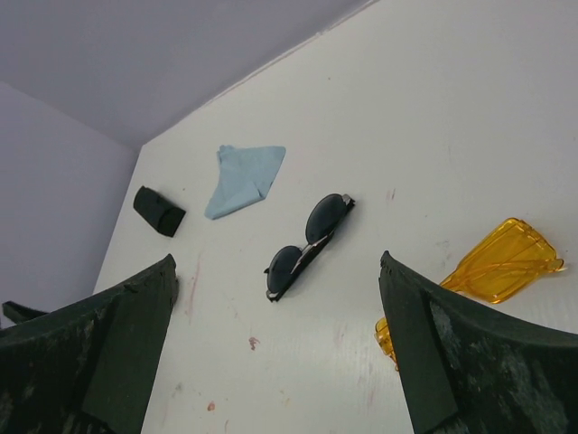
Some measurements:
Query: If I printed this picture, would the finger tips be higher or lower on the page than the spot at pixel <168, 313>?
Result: Higher
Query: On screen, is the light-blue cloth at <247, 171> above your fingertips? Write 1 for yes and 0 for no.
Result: 1
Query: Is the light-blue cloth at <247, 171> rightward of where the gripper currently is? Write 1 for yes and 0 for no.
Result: 0
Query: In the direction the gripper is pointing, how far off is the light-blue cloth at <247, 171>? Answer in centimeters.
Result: Approx. 32.4 cm
